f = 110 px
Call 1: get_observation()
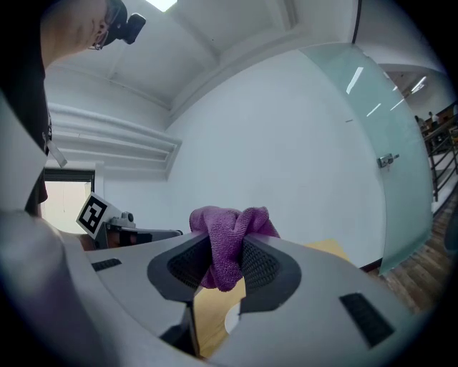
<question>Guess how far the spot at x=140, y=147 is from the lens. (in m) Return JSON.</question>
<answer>{"estimate_m": 1.20}</answer>
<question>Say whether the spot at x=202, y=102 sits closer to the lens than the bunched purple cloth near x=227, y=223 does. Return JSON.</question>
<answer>{"estimate": false}</answer>
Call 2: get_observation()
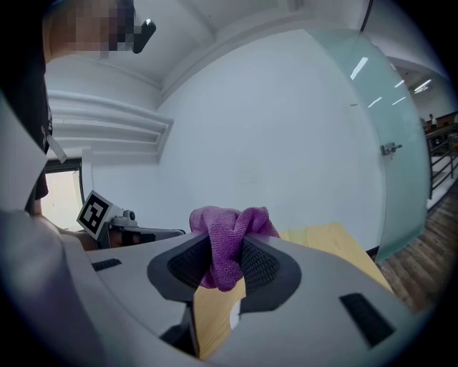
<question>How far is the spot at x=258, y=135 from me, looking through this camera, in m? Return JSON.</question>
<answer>{"estimate_m": 0.84}</answer>
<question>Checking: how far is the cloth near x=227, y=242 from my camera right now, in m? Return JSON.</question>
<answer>{"estimate_m": 0.09}</answer>
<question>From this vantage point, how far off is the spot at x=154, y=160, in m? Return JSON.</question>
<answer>{"estimate_m": 1.45}</answer>
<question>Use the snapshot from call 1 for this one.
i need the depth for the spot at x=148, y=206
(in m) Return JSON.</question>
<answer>{"estimate_m": 1.30}</answer>
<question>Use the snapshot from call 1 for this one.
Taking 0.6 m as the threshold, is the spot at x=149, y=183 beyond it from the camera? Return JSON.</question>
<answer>{"estimate": true}</answer>
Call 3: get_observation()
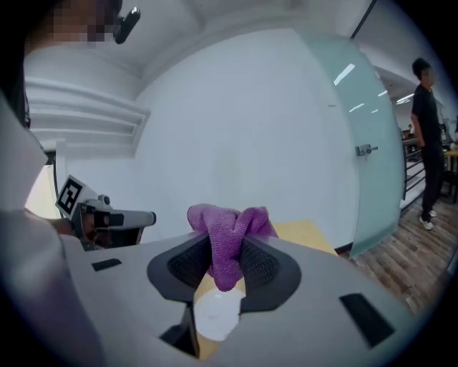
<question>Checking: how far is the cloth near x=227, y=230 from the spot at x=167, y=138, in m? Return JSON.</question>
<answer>{"estimate_m": 1.24}</answer>
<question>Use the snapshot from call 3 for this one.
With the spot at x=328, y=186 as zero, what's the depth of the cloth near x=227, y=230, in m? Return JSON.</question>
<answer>{"estimate_m": -0.59}</answer>
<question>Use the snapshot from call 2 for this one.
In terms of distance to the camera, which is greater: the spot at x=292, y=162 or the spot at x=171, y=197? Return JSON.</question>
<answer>{"estimate": "spot at x=171, y=197"}</answer>
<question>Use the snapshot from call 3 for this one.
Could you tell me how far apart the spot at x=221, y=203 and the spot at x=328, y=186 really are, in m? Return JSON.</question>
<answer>{"estimate_m": 0.93}</answer>
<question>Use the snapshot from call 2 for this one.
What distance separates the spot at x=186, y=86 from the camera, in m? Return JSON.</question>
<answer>{"estimate_m": 1.11}</answer>
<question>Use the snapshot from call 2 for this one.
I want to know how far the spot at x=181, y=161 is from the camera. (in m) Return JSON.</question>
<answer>{"estimate_m": 1.25}</answer>
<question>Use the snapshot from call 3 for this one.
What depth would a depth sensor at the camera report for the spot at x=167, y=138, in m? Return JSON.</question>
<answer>{"estimate_m": 1.04}</answer>
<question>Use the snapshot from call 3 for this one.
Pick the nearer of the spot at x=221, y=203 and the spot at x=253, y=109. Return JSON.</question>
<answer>{"estimate": "spot at x=253, y=109"}</answer>
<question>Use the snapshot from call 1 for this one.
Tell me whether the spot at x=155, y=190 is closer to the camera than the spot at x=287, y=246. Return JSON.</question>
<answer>{"estimate": false}</answer>
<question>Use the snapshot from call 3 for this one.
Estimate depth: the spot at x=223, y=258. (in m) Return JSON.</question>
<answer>{"estimate_m": 0.10}</answer>
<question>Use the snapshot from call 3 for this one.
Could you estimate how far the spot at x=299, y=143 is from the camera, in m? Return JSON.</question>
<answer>{"estimate_m": 0.72}</answer>
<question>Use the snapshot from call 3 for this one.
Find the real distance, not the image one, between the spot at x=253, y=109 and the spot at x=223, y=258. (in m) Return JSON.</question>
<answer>{"estimate_m": 0.97}</answer>
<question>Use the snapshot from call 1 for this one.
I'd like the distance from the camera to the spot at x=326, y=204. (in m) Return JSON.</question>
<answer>{"estimate_m": 0.67}</answer>
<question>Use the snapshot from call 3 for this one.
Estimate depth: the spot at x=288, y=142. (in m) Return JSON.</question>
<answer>{"estimate_m": 0.75}</answer>
